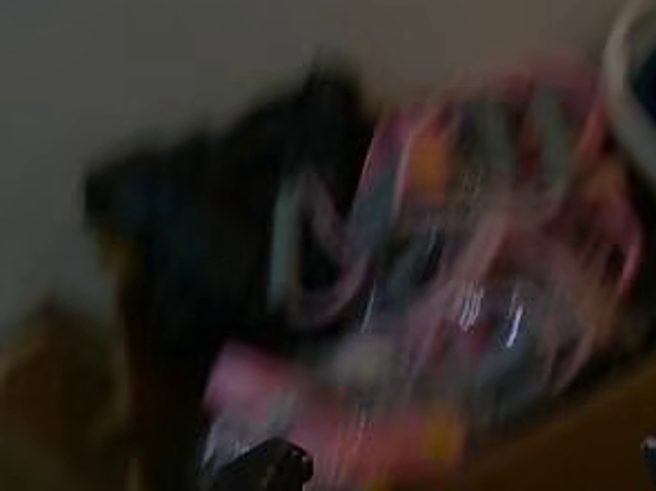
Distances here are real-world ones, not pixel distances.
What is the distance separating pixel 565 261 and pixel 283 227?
0.820ft

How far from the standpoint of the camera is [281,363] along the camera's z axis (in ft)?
2.59

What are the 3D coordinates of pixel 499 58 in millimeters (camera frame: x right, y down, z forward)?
(168, -180, 900)

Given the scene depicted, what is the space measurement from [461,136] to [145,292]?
0.33 metres

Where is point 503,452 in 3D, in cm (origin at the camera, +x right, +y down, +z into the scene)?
(12.5, 14.7, 62.9)

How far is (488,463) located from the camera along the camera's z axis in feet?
2.07

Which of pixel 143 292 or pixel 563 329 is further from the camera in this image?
pixel 143 292

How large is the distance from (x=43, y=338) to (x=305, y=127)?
0.38 meters

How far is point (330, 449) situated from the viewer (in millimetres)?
622

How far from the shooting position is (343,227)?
2.520 feet

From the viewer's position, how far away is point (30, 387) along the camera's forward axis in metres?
0.95

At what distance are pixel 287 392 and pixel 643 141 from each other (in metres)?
0.35

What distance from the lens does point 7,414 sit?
3.039 ft

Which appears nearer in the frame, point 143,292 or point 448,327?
point 448,327

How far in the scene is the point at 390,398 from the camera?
673 mm

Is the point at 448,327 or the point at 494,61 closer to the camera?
the point at 448,327

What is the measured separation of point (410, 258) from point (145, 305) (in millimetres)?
279

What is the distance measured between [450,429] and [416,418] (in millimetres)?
26

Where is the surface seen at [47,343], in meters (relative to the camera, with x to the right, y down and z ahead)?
(-0.295, 0.106, 0.993)

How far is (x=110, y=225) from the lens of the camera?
0.87 meters

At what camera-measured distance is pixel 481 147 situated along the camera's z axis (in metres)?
0.76
